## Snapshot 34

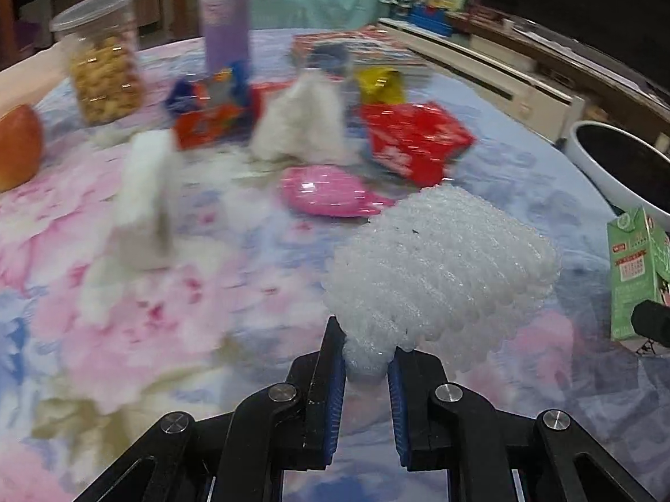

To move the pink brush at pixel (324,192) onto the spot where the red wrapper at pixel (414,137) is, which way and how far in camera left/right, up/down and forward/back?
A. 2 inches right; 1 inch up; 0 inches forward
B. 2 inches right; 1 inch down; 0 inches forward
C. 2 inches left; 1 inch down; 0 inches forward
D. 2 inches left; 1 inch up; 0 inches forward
A
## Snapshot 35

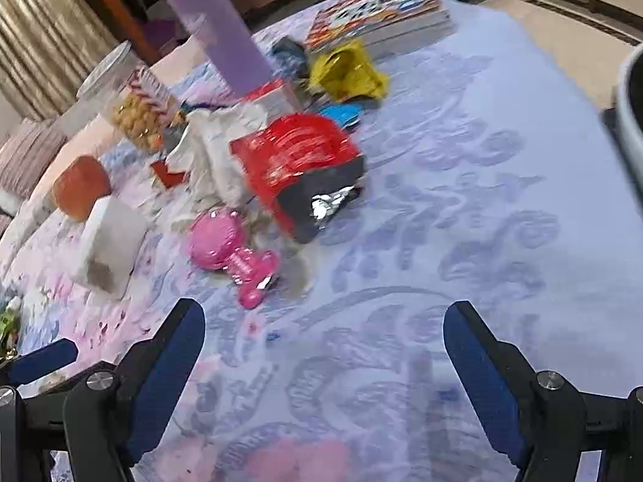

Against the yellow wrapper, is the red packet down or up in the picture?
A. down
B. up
A
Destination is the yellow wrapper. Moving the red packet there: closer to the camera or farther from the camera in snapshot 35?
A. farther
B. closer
A
